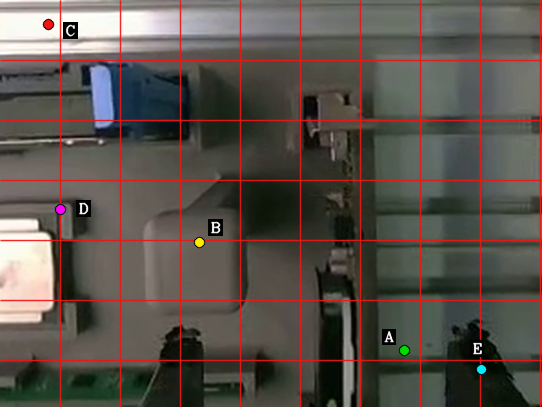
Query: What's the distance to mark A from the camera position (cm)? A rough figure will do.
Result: 36 cm.
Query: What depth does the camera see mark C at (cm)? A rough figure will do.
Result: 35 cm.
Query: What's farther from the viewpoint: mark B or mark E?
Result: Mark B.
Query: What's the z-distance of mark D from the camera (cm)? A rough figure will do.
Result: 34 cm.
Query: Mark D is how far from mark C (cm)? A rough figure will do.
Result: 9 cm.
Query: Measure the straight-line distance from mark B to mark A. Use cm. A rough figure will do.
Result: 18 cm.
